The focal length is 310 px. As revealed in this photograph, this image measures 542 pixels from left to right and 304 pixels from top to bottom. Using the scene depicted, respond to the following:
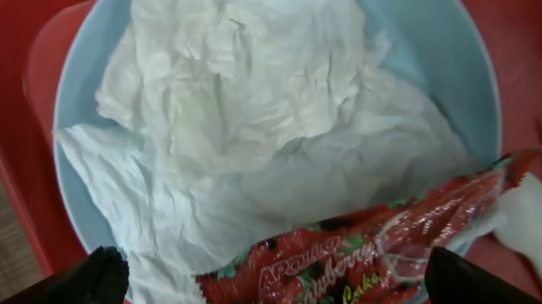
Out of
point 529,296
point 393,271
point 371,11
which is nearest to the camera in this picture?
point 529,296

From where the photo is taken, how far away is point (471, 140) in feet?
0.452

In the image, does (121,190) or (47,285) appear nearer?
(47,285)

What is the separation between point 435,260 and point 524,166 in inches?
2.91

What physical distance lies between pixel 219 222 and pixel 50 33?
0.114 m

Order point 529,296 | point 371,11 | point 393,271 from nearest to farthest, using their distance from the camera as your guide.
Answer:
point 529,296 < point 393,271 < point 371,11

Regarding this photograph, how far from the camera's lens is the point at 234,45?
0.143 m

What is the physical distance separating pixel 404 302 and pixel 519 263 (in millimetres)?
87

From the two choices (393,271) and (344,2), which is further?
(344,2)

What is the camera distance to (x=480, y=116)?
134mm

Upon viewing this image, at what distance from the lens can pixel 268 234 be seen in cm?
15.2

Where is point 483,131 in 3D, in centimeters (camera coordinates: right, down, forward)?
(9.3, -0.9, 13.4)

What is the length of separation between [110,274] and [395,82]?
0.451 ft

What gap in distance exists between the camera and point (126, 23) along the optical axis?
0.139 metres

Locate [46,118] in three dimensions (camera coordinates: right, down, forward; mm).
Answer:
(-103, -15, 144)

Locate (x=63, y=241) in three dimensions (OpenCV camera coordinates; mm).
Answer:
(-96, 42, 145)

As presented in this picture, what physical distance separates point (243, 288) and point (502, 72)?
15.6 centimetres

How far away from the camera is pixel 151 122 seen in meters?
0.145

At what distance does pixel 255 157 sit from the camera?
0.149 metres

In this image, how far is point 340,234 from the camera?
0.381 ft

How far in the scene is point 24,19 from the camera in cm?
13.3

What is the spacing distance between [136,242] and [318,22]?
0.130m

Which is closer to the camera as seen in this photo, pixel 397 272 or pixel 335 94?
pixel 397 272
